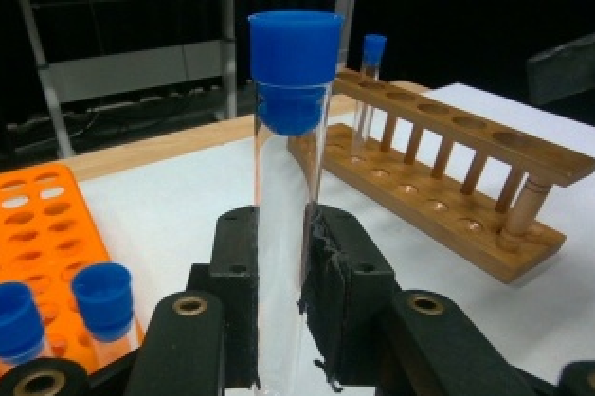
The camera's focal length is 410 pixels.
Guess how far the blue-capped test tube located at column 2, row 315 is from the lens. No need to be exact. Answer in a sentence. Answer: In camera coordinates, the blue-capped test tube located at column 2, row 315 has a depth of 110 millimetres.
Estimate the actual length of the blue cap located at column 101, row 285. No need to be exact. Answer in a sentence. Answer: The object referred to as the blue cap located at column 101, row 285 is roughly 22 millimetres long.
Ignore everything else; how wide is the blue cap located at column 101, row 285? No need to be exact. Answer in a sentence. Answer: The estimated width of the blue cap located at column 101, row 285 is 14 millimetres.
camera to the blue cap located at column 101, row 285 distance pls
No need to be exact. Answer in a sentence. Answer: By my estimate, the blue cap located at column 101, row 285 is 117 millimetres from the camera.
